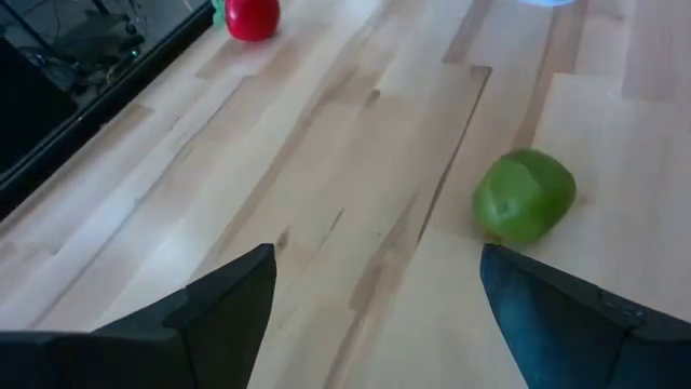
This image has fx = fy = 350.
> Find the gripper displacement, left-right and up-down in the camera view, that aligns it with the red tomato. Measure in millimeters. Answer in JSON. Use signs: + is right and down.
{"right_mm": -110, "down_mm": -111}
> How far ahead of your fingertips is the red tomato, counting only the way the gripper faces? Measure in millimeters. Answer in JSON.
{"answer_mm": 307}
